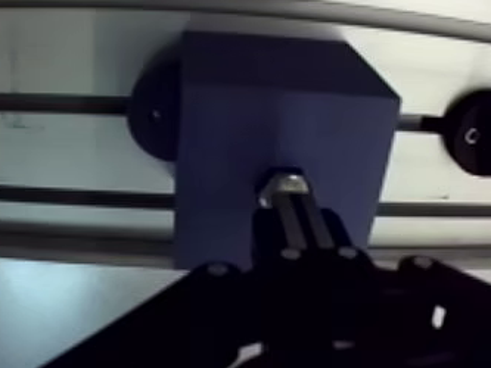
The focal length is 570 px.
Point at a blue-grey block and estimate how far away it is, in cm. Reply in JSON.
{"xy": [288, 106], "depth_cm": 18.3}
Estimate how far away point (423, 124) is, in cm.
27.0
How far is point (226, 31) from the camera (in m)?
0.241
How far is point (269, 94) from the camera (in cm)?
18.2
